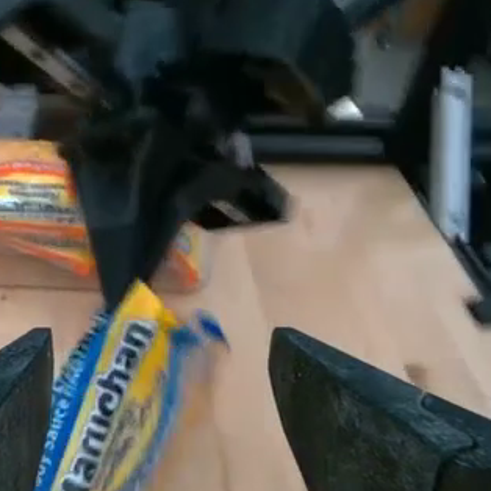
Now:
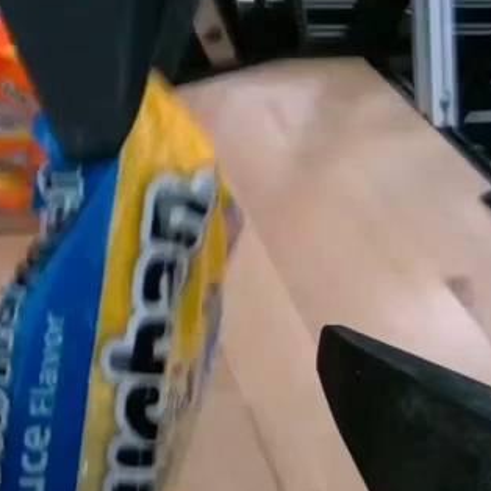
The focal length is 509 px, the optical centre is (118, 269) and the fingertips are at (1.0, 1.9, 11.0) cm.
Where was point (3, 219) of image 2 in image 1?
[75, 279]
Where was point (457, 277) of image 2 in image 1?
[415, 364]
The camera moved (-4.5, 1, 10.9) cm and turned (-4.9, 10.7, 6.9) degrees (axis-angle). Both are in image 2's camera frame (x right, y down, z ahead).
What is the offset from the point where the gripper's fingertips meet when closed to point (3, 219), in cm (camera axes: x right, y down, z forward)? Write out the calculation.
Same point in image 1: (75, 279)
Lens distortion: small
With the camera's turn undone = (75, 279) rotated by (4.9, -10.7, -6.9) degrees = (-24, 246)
Disparity in x = -24 − 3 = -27 px
Pixels from centre = -24 − 118 = -142 px
Depth = (focal length × move right − pixels from centre × move ahead) ÷ disparity = (509 × (-4.5) − (-142) × 10.9) ÷ (-27) = (-2290.5 − (-1547.8)) ÷ (-27) = -742.7 ÷ (-27) = 27.5 cm
Right of the camera = (x − centre x) × depth ÷ focal length = (3 − 118) × 27.5 ÷ 509 = -6.2 cm
Down from the camera = (y − centre y) × depth ÷ focal length = (219 − 269) × 27.5 ÷ 509 = -2.7 cm
Offset = (right, down, depth) − fingertips = (-6.2, -2.7, 27.5) − (1.0, 1.9, 11.0) = (-7.2, -4.6, 16.5) cm
Is that point where the fingertips would close? no
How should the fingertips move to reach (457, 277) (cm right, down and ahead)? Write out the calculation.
Same point in image 1: (415, 364)
Lens distortion: small
With the camera's turn undone = (415, 364) rotated by (4.9, -10.7, -6.9) degrees = (303, 286)
Disparity in x = 303 − 457 = -154 px
Pixels from centre = 303 − 118 = 185 px
Depth = (focal length × move right − pixels from centre × move ahead) ÷ disparity = (509 × (-4.5) − 185 × 10.9) ÷ (-154) = (-2290.5 − 2016.5) ÷ (-154) = -4307 ÷ (-154) = 28.0 cm
Right of the camera ≈ 18.9 cm
Down from the camera ≈ 0.5 cm
Offset = (right, down, depth) − fingertips = (18.9, 0.5, 28.0) − (1.0, 1.9, 11.0) = (17.9, -1.4, 17.0) cm
Is that point where the fingertips would close? no
